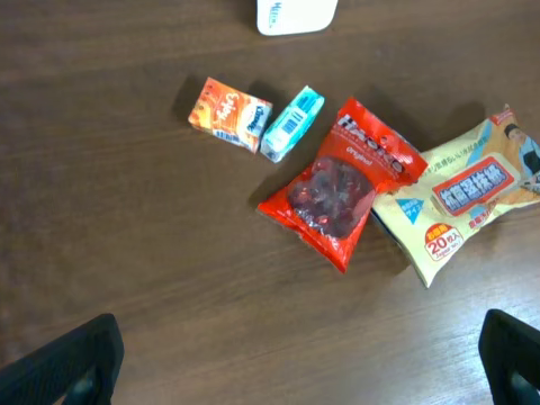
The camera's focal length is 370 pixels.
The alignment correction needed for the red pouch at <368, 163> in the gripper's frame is 0.067 m right and 0.058 m down.
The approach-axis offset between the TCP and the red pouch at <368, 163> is 0.288 m.
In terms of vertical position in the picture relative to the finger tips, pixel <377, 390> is further down.
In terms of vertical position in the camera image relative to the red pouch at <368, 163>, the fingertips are further down.
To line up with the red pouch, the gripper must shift right.
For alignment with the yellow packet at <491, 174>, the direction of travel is right.
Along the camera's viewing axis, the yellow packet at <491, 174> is 0.411 m out.
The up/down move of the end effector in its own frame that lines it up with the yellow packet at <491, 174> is 0.080 m down.
